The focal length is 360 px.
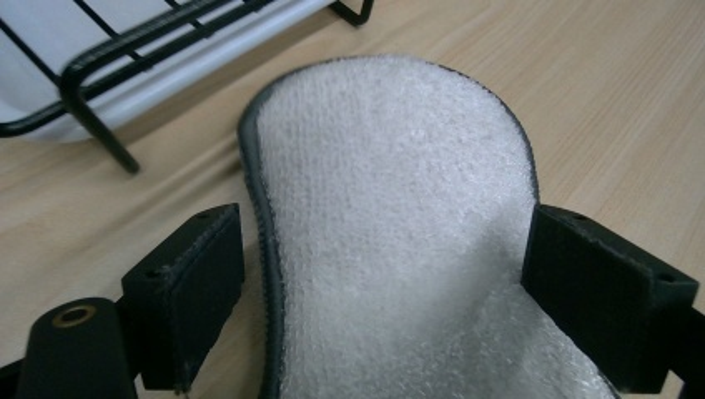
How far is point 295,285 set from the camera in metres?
0.094

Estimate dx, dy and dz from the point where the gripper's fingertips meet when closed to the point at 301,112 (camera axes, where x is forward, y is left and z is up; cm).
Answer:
(0.6, 2.7, 3.5)

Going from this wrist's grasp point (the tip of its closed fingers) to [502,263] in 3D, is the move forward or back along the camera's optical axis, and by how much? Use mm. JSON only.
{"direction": "back", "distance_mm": 21}

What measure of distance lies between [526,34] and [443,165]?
105 millimetres

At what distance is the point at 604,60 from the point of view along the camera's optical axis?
17.5cm

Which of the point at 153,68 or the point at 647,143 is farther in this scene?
the point at 647,143

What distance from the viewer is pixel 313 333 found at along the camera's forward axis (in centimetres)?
8.9

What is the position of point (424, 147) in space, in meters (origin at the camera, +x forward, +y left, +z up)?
(0.119, -0.024, 0.017)

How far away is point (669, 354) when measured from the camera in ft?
0.201

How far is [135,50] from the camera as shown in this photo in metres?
0.080

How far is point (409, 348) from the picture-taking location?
0.079 metres

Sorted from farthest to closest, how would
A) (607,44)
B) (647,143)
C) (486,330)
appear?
1. (607,44)
2. (647,143)
3. (486,330)

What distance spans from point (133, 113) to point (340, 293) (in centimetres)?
7.3

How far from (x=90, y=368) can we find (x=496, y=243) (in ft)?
0.285

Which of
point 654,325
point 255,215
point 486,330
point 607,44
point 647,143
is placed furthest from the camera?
point 607,44

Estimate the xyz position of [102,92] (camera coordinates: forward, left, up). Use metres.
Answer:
(0.082, 0.057, 0.024)

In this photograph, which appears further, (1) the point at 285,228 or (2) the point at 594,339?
(1) the point at 285,228

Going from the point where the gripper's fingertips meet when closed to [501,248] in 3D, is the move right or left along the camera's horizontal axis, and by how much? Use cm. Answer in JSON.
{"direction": "right", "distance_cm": 2.9}

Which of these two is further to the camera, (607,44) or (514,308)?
(607,44)

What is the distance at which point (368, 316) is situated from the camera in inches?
3.62

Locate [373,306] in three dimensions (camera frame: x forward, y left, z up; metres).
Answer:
(0.093, -0.006, -0.028)

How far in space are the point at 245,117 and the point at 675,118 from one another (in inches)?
7.55

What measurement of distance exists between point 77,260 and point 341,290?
2.91 inches

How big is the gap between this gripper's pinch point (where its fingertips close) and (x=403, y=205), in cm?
0.8

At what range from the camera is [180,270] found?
0.062 metres

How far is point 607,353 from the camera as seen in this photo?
0.067 meters

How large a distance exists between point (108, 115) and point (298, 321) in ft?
0.229
